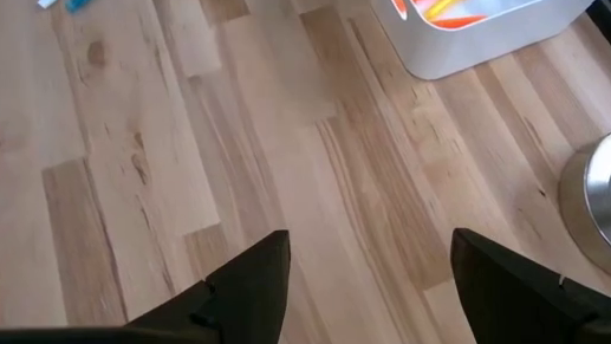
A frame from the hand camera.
**What's the distance to point (x=291, y=227) from the camera position?**
around 315 millimeters

**Ranking point (x=543, y=313) and point (x=299, y=290) by distance from the camera, which comes out farther?**
point (x=299, y=290)

**Length of the straight line joining point (x=582, y=209) and point (x=130, y=17)?**
around 448 millimeters

**Looking at this photo, what's the depth of point (x=564, y=254)?**
around 291 millimeters

**what's the real distance point (x=564, y=254) to point (x=299, y=290)**
around 216 millimeters

**Order point (x=582, y=209) and point (x=130, y=17) by distance to the camera: which is closest?**
point (x=582, y=209)

**How much is the distance from point (x=379, y=296) to point (x=291, y=227)?**
around 89 millimeters

**What is the distance between the camera and point (x=379, y=296)?**
around 292 millimeters

